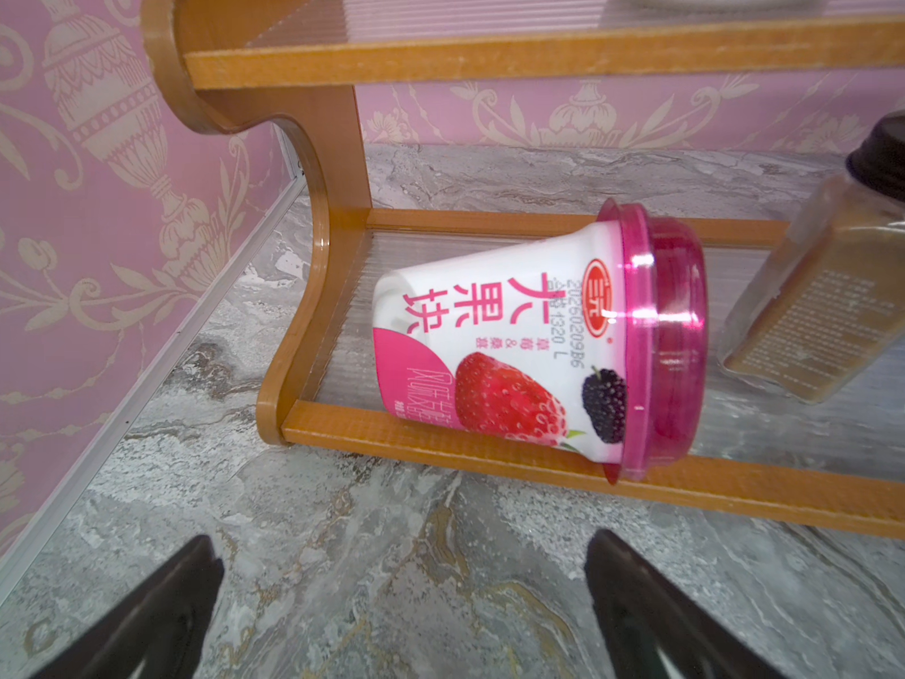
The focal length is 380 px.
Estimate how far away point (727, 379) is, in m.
0.200
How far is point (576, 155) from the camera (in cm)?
37.4
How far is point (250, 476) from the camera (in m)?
0.199
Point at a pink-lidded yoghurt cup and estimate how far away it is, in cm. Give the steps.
Location: (541, 343)
Endpoints: (374, 341), (706, 341)
Size in pixels = 706 − 374 = 332 px
Physical size ≈ 11.3 cm
Distance = focal length × physical size / size in pixels = 380 × 11.3 / 332 = 12.9 cm
